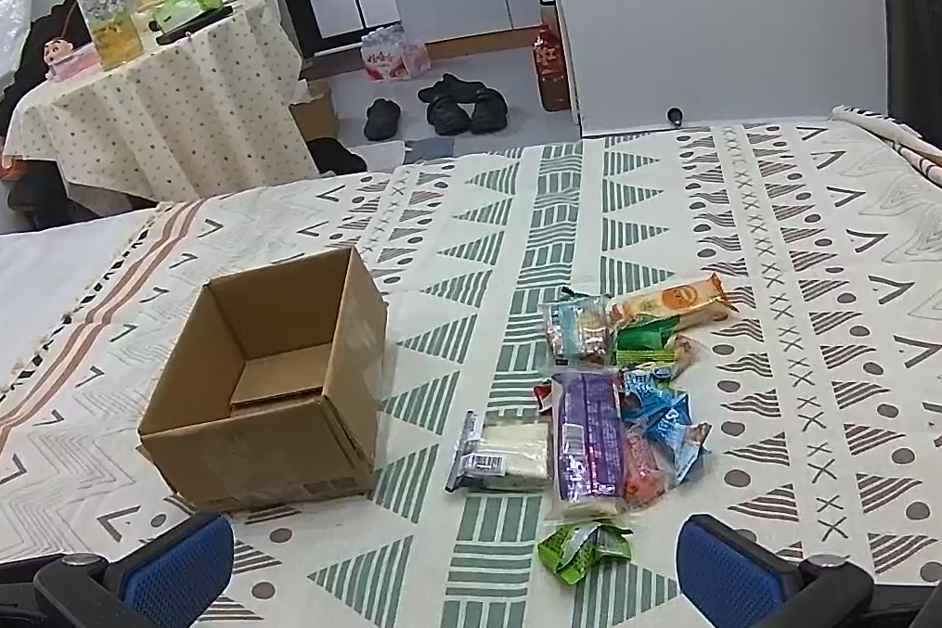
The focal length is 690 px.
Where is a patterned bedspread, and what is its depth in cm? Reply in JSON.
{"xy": [884, 403], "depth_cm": 43.5}
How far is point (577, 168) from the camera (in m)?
0.834
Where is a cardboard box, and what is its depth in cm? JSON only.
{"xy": [276, 441], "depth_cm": 45.6}
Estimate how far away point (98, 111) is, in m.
1.069
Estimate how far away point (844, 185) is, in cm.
65.6
